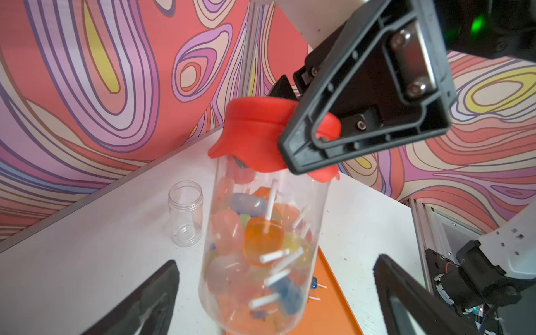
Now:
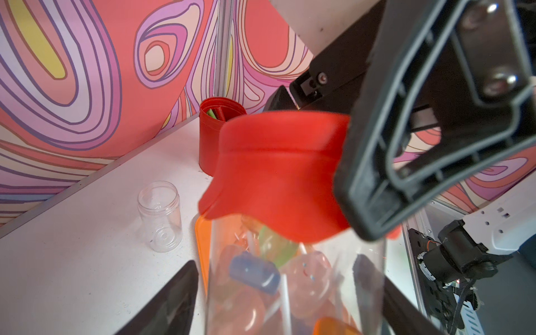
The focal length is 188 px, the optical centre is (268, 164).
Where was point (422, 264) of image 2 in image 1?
[439, 286]
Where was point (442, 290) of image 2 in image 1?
[462, 316]
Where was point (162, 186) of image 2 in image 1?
[189, 185]
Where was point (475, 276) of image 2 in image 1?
[496, 302]
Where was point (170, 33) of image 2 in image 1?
[203, 56]
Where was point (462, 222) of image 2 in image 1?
[478, 242]
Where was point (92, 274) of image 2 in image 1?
[124, 259]
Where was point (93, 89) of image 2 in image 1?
[138, 101]
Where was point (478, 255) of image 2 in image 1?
[496, 277]
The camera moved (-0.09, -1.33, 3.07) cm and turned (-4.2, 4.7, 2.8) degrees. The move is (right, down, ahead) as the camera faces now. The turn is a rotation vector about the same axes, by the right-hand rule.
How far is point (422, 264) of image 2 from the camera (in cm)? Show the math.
Same point in image 1: (439, 286)
Lens distortion: small, but non-square pixels can throw off triangulation
Estimated depth ≈ 42.9 cm
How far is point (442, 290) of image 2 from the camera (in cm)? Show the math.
Same point in image 1: (462, 316)
Lens distortion: small, but non-square pixels can throw off triangulation
Estimated depth ≈ 40.4 cm
